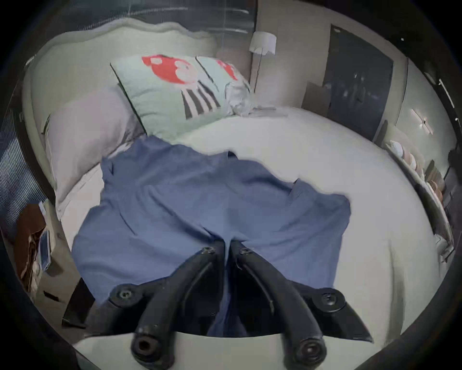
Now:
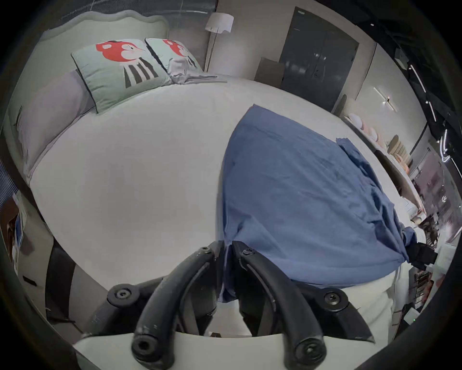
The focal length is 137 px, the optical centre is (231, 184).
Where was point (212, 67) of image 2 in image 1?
[258, 92]
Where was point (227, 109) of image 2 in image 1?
[310, 169]
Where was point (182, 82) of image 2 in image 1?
[245, 115]
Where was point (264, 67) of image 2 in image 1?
[311, 93]
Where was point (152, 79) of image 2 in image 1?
[215, 110]
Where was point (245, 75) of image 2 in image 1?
[290, 101]
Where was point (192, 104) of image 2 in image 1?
[273, 158]
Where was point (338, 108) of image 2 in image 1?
[380, 135]
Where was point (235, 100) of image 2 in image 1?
[310, 150]
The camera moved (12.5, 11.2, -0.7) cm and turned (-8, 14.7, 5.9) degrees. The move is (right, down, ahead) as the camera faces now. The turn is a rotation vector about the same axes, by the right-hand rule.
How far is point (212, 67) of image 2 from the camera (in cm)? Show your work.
Match in image 1: (258, 92)
Lens distortion: too large to triangulate
Estimated depth ~ 197.0 cm
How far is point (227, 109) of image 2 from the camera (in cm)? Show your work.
Match in image 1: (310, 169)
Lens distortion: too large to triangulate
Estimated depth ~ 35.6 cm
